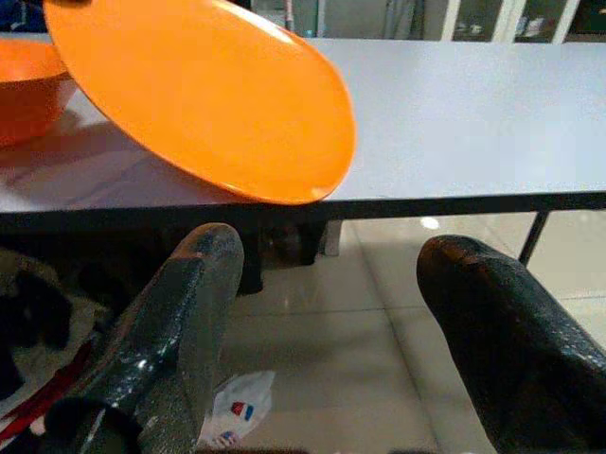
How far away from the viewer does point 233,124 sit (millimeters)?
271 millimeters.
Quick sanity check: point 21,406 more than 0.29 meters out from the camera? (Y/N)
Y.
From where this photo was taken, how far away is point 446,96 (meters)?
The camera is 0.430 meters from point 446,96.
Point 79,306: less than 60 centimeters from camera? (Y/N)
N.
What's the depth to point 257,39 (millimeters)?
Somewhere near 344 millimeters.
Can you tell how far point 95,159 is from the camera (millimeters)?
Close to 270 millimeters.
